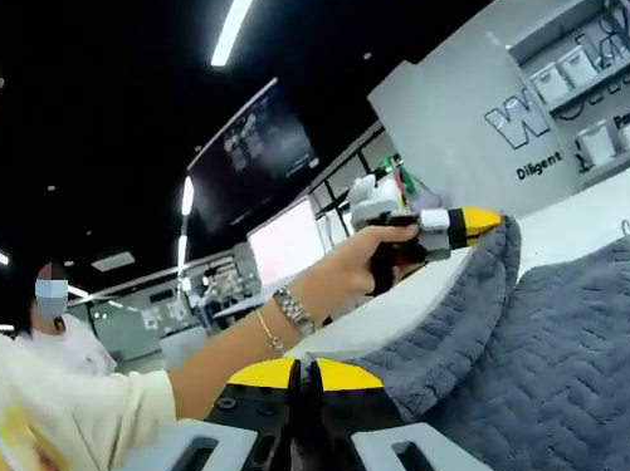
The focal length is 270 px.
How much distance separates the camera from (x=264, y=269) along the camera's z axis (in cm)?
99.1

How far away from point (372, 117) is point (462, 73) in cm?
164.6

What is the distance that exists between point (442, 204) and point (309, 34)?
7.041 ft

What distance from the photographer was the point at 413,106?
2.644 meters

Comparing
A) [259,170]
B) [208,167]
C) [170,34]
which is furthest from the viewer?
[170,34]

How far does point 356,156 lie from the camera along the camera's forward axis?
4374 mm

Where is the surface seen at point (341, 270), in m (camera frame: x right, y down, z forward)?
(0.029, 0.038, 0.286)

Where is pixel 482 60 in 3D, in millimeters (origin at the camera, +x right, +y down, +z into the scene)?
(1757, -1800, 1895)

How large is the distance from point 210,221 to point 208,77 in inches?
65.96

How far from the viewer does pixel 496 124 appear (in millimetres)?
2030

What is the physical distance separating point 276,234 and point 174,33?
172.5 cm

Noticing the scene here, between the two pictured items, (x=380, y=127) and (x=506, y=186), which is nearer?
(x=506, y=186)

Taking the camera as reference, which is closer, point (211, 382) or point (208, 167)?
point (211, 382)

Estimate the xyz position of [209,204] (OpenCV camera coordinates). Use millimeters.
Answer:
(-433, -131, 1030)

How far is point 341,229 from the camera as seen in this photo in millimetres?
5133

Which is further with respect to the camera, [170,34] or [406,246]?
[170,34]

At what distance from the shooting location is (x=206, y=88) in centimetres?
203.6

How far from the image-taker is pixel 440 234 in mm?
266

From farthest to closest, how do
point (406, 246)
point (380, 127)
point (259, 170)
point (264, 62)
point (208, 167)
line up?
1. point (380, 127)
2. point (264, 62)
3. point (208, 167)
4. point (259, 170)
5. point (406, 246)

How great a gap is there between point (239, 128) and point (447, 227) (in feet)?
2.805

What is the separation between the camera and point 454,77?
2.203 meters

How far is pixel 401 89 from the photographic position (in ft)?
8.836

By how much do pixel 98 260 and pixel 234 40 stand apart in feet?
15.485
